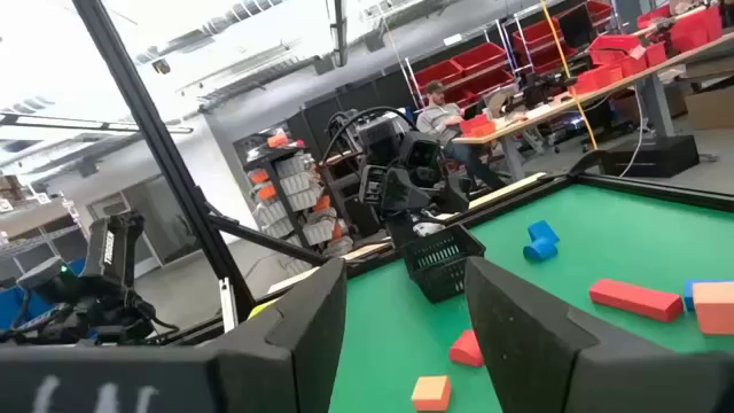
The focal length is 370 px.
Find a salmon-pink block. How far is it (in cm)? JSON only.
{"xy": [431, 391], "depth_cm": 34.0}
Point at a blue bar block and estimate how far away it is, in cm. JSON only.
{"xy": [541, 250], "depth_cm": 50.4}
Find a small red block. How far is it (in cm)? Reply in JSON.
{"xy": [658, 304], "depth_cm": 32.8}
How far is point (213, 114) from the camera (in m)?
4.80
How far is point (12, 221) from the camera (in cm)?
327.9
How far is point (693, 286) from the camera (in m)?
0.31
